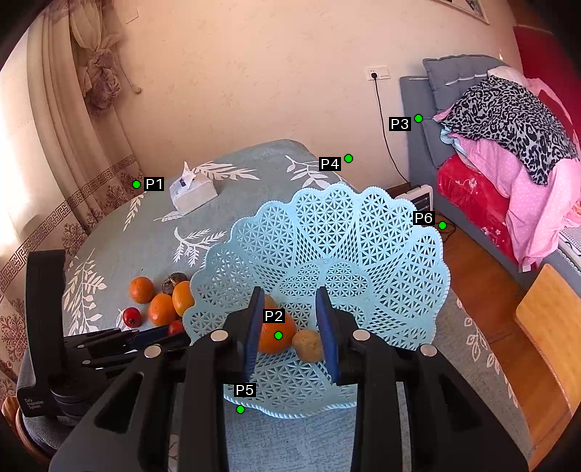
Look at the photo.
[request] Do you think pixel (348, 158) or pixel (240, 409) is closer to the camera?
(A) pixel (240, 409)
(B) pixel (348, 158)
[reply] A
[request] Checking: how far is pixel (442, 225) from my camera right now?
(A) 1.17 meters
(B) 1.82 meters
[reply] A
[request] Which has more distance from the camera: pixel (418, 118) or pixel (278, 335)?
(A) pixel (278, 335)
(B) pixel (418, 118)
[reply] B
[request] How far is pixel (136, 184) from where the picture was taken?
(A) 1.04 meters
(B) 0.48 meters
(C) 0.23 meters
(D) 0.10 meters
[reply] A
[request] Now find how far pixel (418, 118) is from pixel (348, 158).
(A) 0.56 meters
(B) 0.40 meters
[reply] A
